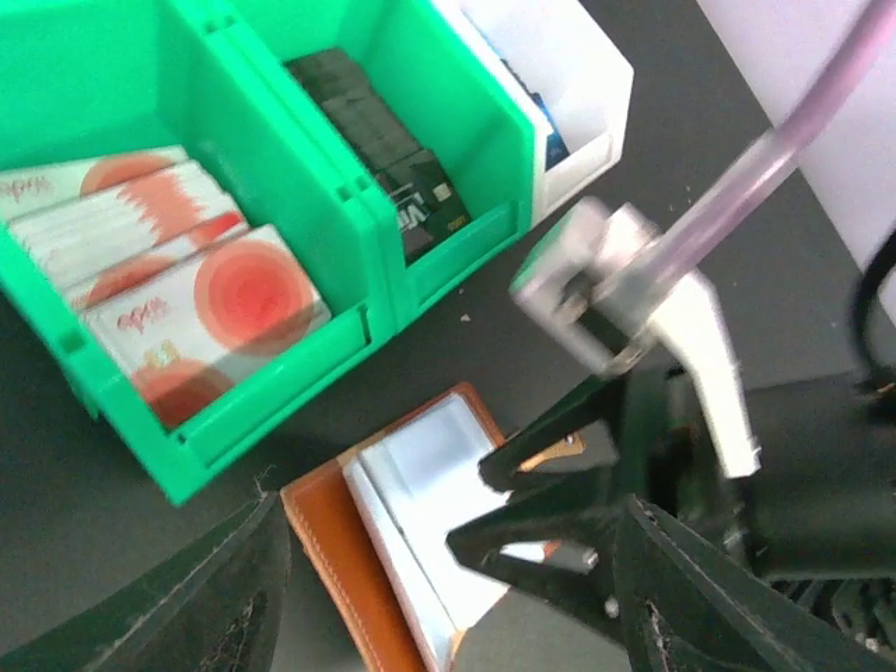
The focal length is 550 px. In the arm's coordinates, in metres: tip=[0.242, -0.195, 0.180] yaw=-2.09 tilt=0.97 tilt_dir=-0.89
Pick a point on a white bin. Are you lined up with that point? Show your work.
White bin: pixel (552, 42)
Where the gripper would land if lowered vertically: (268, 565)
Offset right in the image ≈ 0.131 m
Offset up in the image ≈ 0.334 m
Image right, in the arm's axes = (cos(yaw), sin(yaw)) = (cos(-2.09), sin(-2.09)) = (-0.496, -0.868)
Image up, in the arm's axes = (-sin(yaw), cos(yaw)) = (0.868, -0.496)
Move = offset right · image right + offset up · image up = 0.131 · (-0.496, -0.868) + 0.334 · (0.868, -0.496) = (0.225, -0.279) m
Goal = tip + move = (0.242, -0.195) + (0.225, -0.279) = (0.467, -0.474) m
Length of the move = √(0.225² + (-0.279)²) = 0.358 m
Lined up (within 0.02 m)? 0.358 ≥ 0.02, so no
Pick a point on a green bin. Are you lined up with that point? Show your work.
Green bin: pixel (104, 76)
Where the gripper would land if lowered vertically: (268, 565)
Offset right in the image ≈ -0.106 m
Offset up in the image ≈ 0.195 m
Image right, in the arm's axes = (cos(yaw), sin(yaw)) = (cos(-2.09), sin(-2.09)) = (-0.496, -0.868)
Image up, in the arm's axes = (-sin(yaw), cos(yaw)) = (0.868, -0.496)
Move = offset right · image right + offset up · image up = -0.106 · (-0.496, -0.868) + 0.195 · (0.868, -0.496) = (0.222, -0.005) m
Goal = tip + move = (0.242, -0.195) + (0.222, -0.005) = (0.464, -0.200) m
Length of the move = √(0.222² + (-0.005)²) = 0.222 m
Lined up (within 0.02 m)? 0.222 ≥ 0.02, so no
